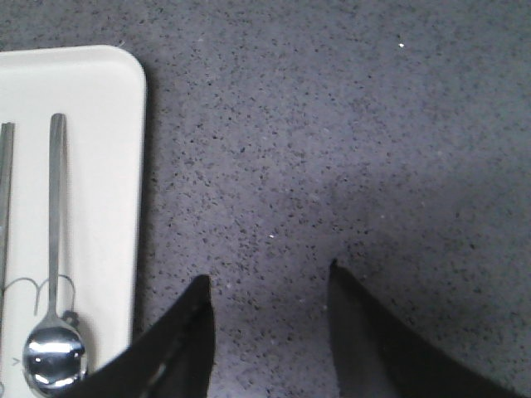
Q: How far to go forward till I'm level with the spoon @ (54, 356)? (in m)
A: The forward offset of the spoon @ (54, 356) from the gripper's fingertips along the approach axis is 0.084 metres.
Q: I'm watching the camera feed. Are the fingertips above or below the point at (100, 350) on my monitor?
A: The fingertips appear above the point at (100, 350) in the shot.
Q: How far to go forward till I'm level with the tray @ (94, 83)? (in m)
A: The forward offset of the tray @ (94, 83) from the gripper's fingertips along the approach axis is 0.201 metres.
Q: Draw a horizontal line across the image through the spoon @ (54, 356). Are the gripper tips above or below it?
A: The gripper tips appear above the spoon @ (54, 356) in the image.
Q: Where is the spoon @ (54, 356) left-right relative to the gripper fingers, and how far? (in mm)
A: For the fingers to line up with the spoon @ (54, 356), the hand should shift 120 millimetres left.
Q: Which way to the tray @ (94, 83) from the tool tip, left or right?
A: Relative to my fingers, the tray @ (94, 83) is on my left.
